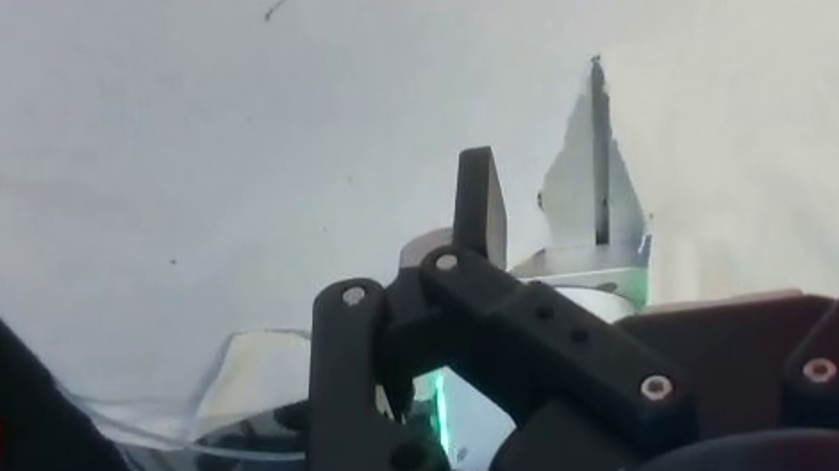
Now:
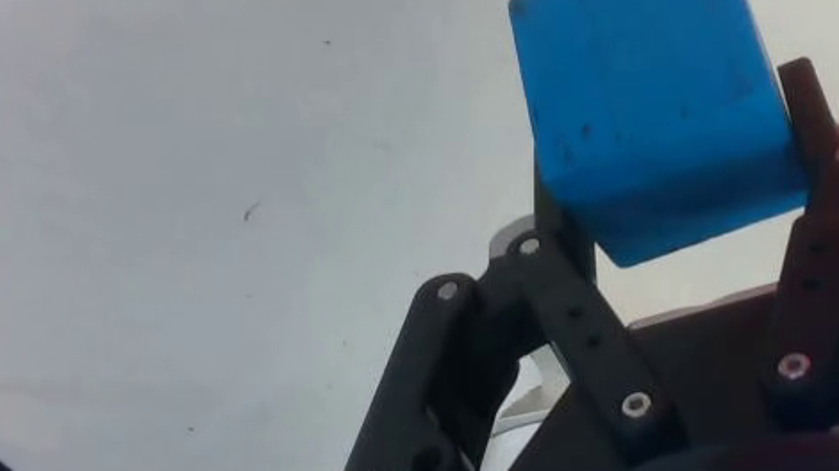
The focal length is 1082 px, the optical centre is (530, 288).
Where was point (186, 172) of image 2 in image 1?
out of view
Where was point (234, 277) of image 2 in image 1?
[241, 89]
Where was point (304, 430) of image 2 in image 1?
[291, 277]
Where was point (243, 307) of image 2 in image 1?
[246, 126]
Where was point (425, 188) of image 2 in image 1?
[462, 5]
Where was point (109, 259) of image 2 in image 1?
[107, 51]
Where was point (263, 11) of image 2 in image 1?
out of view
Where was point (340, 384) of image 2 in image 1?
[336, 228]
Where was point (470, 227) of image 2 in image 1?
[502, 59]
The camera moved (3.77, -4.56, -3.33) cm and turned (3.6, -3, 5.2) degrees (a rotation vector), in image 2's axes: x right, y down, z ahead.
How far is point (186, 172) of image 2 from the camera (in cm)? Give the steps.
Match in image 1: out of view, so can't triangulate
Depth by eye ≈ 51.2 cm
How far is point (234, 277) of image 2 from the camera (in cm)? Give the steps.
Match in image 1: (241, 89)
Lens distortion: small
Corrected for the turn = (241, 89) rotated by (-3.6, 3, -5.2) degrees = (290, 184)
Disparity in y = 184 - 277 = -93 px
Pixels from centre = 184 - 288 = -104 px
Depth = (focal length × move down - pixels from centre × move ahead) / disparity = (1082 × (-4.56) - (-104) × (-3.33)) / (-93) = (-4933.92 - 346.32) / (-93) = -5280.24 / (-93) = 56.8 cm
